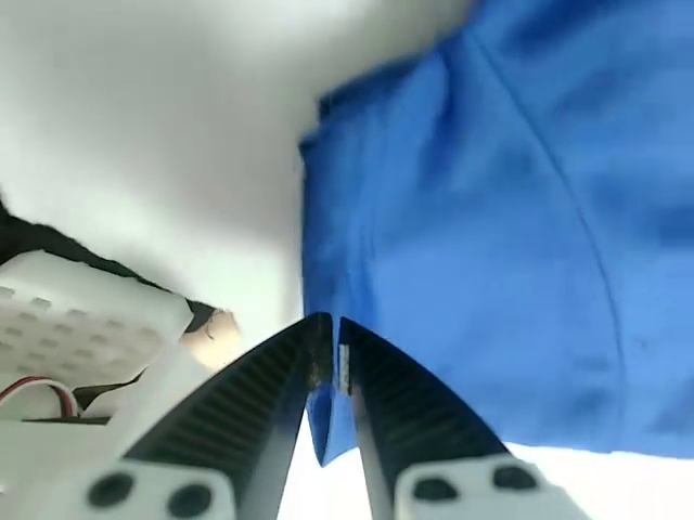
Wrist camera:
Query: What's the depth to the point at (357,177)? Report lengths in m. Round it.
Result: Roughly 0.12 m from the viewpoint.
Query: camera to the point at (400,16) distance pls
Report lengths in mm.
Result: Maybe 112 mm.
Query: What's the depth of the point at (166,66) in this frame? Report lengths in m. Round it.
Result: I'd estimate 0.12 m.
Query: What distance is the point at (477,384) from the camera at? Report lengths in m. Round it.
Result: Roughly 0.15 m from the viewpoint.
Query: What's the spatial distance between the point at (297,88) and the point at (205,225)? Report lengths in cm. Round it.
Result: Around 5 cm, point to point.
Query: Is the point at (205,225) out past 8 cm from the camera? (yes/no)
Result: Yes
